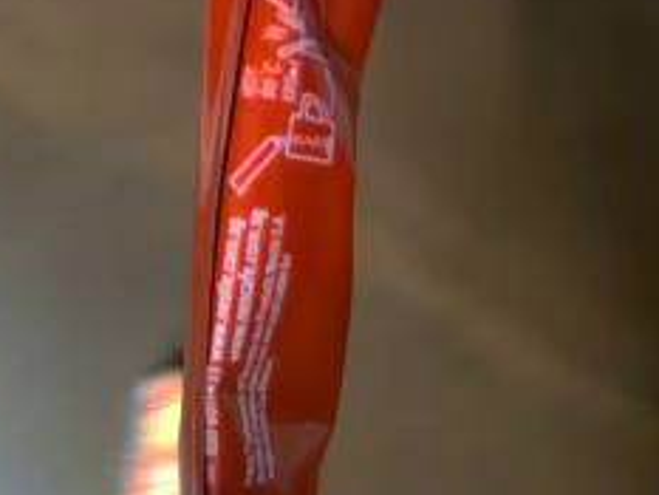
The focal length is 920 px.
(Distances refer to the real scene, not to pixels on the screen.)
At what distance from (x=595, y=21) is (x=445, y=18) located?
0.061 m

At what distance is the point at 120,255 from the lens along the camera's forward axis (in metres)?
0.321

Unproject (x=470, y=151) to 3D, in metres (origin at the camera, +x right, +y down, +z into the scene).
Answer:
(0.052, -0.036, 0.355)

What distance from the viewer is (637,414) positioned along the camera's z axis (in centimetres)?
36.5

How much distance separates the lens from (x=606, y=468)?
36.0cm

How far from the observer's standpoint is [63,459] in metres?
0.312

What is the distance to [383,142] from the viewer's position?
34.7 centimetres

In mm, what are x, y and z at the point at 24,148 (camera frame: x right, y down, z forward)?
(-109, -35, 316)

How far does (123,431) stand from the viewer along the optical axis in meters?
0.317

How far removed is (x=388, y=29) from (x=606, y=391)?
0.160 meters

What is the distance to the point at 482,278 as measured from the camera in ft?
1.158

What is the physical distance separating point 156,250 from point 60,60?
0.076 meters

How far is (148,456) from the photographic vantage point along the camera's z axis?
1.016ft

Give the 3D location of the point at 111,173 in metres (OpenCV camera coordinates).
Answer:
(-0.078, -0.026, 0.323)

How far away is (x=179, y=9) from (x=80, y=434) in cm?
15.7

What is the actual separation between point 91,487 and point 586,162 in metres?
0.222

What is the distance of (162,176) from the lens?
1.071ft
